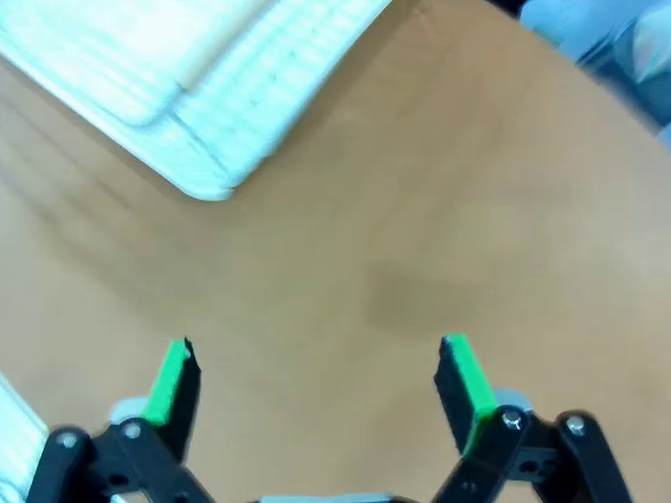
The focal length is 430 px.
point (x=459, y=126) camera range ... 35 cm.
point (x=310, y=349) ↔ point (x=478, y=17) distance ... 35 cm.
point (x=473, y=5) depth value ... 37 cm.
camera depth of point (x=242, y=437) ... 33 cm.
